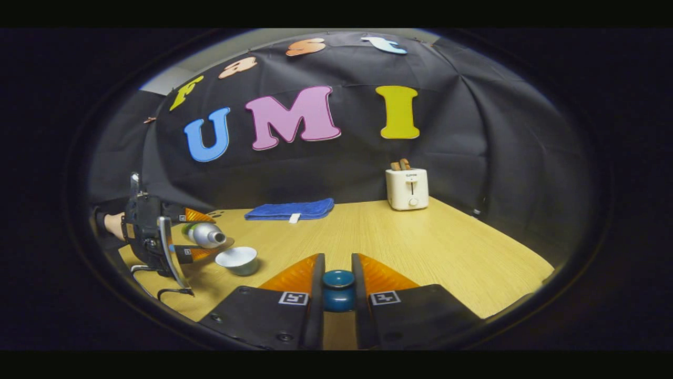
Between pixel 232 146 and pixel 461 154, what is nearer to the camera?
pixel 461 154

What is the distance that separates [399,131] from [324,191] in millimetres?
419

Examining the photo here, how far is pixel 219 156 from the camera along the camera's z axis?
678mm

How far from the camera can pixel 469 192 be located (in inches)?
23.36

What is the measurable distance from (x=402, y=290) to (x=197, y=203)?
1.030m

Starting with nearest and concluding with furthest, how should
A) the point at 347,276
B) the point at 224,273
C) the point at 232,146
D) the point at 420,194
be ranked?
the point at 347,276
the point at 224,273
the point at 420,194
the point at 232,146

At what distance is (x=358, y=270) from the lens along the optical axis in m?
0.109

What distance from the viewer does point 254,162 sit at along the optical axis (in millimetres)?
687

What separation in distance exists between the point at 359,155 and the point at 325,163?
0.467 feet

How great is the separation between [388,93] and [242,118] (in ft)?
2.110

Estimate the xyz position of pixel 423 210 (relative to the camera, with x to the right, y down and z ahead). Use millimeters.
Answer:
(283, 63, 499)

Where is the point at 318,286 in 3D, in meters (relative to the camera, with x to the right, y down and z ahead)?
(-0.012, 0.066, 0.090)

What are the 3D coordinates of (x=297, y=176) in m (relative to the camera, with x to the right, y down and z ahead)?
(-0.169, -0.086, 0.699)

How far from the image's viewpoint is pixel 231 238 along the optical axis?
1.448 ft

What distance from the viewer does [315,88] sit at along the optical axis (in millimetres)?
551

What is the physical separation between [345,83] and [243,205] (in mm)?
808

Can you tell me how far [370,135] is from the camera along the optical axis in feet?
1.990

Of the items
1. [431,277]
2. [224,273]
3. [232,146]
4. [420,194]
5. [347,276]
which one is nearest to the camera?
[347,276]

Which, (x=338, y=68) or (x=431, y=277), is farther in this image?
(x=338, y=68)

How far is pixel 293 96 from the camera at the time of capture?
1.870ft

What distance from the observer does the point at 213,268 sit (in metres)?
0.263

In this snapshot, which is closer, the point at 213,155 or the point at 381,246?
the point at 381,246

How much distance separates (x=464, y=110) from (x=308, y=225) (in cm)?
82.6
